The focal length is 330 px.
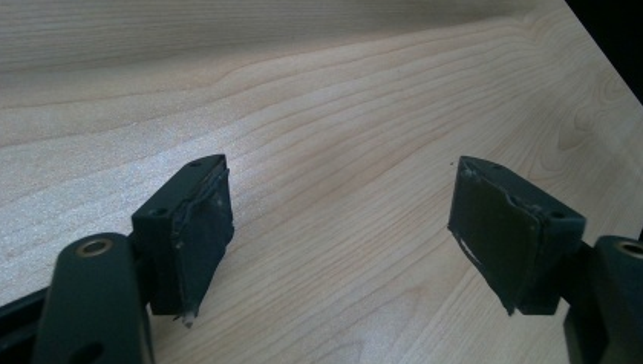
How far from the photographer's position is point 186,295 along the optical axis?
0.072m

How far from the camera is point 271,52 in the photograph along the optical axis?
6.43 inches

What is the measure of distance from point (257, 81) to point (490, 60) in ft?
0.724

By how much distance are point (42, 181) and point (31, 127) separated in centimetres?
1.9

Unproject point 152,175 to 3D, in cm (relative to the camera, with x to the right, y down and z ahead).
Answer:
(-5.9, -0.2, 11.5)

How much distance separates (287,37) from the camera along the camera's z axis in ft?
0.566

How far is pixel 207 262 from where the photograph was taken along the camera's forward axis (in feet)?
0.272

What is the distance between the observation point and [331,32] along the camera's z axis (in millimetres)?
191

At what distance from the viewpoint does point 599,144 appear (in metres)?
0.323

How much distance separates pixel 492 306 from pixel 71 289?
17.8cm

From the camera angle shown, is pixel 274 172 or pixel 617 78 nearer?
pixel 274 172

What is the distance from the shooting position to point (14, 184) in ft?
0.314

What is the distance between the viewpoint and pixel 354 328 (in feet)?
0.424

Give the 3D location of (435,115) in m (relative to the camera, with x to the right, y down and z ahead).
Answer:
(0.072, -0.042, 0.210)

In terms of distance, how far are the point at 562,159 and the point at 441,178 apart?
0.155m

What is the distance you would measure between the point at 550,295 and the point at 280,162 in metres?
0.102

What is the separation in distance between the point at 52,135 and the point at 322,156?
99 mm

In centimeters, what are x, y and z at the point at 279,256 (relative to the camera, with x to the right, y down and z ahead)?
(-1.6, 2.8, 12.6)

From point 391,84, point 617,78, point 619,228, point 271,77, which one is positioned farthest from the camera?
point 617,78

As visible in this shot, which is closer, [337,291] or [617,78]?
[337,291]

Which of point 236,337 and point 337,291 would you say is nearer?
point 236,337

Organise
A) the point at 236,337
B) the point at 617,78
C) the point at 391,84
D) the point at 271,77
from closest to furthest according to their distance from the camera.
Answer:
the point at 236,337
the point at 271,77
the point at 391,84
the point at 617,78

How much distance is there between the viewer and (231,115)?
13.9cm
